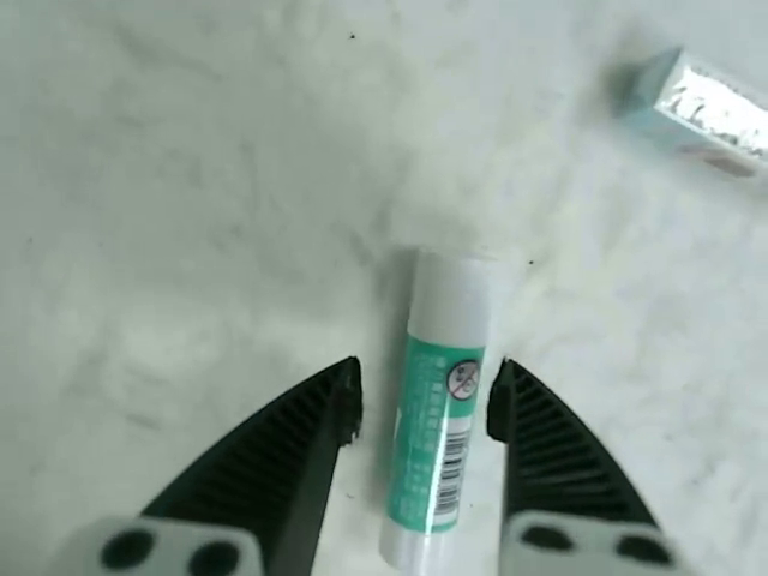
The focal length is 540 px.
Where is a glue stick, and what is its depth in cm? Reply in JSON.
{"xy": [449, 318], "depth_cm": 14.0}
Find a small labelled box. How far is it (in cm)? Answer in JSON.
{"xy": [687, 105], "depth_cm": 14.2}
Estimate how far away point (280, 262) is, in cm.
14.7
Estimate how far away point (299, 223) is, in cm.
14.5
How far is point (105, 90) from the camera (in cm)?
13.4
